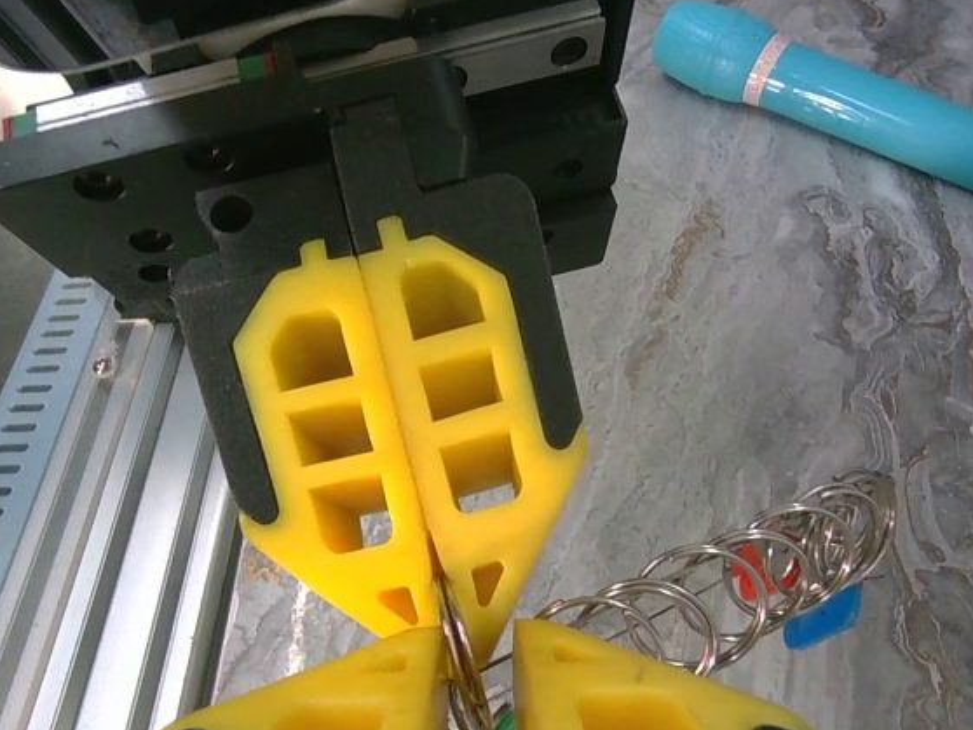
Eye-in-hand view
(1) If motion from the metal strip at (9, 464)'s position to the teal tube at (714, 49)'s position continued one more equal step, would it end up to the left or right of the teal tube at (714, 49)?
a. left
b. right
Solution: b.
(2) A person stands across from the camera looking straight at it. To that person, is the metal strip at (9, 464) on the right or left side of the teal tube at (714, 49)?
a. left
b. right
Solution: b.
